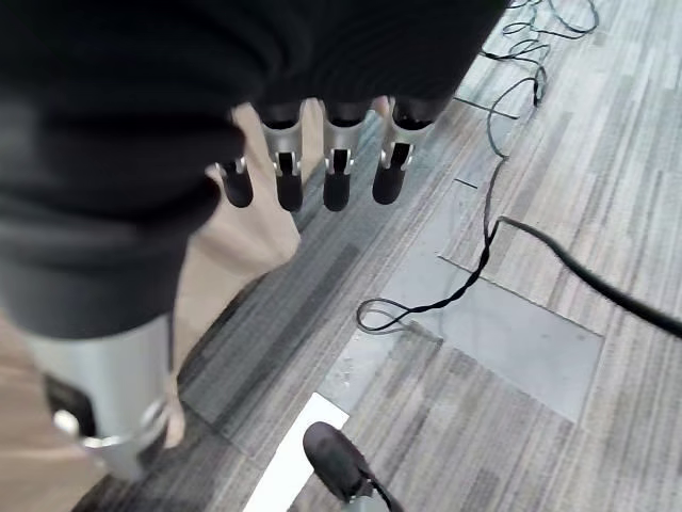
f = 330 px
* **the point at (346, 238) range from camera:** 28.0 in.
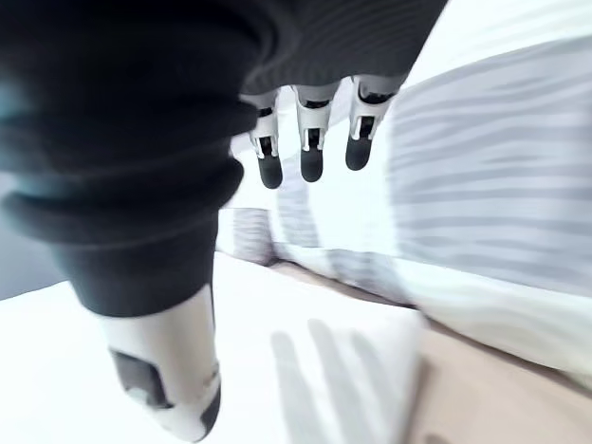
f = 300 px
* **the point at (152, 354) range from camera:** 2.6 in.
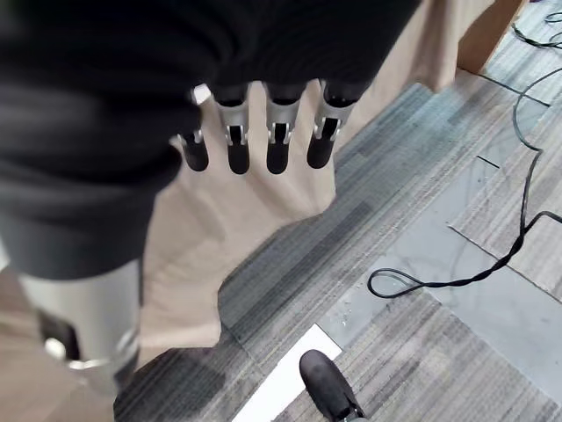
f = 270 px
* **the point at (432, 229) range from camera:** 23.6 in.
